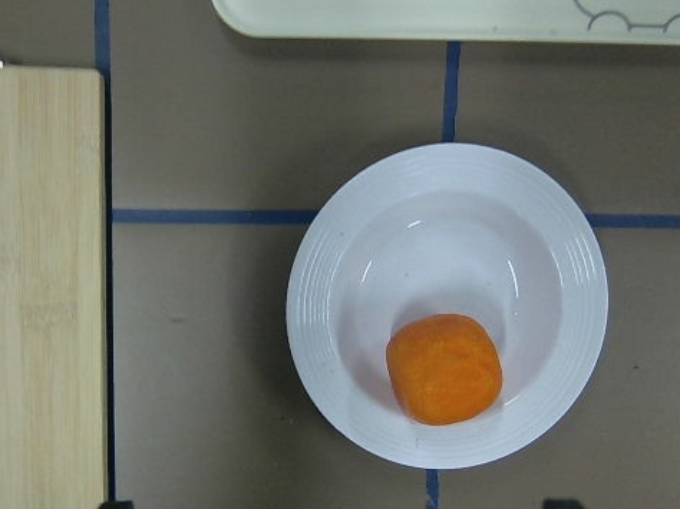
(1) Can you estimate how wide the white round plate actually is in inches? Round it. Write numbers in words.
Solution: nine inches
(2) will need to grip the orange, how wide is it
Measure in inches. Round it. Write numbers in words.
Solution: three inches
